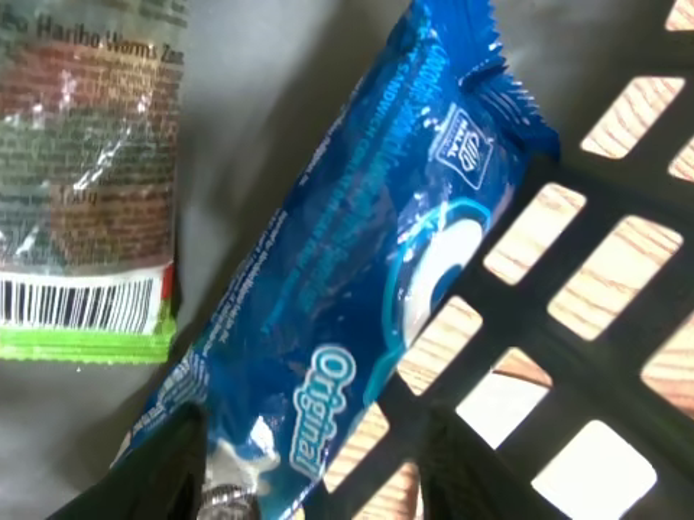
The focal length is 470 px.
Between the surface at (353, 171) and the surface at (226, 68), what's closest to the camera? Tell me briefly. The surface at (353, 171), it seems.
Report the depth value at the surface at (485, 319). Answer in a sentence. It's about 11.1 centimeters away.
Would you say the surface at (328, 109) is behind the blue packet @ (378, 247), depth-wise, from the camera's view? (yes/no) yes
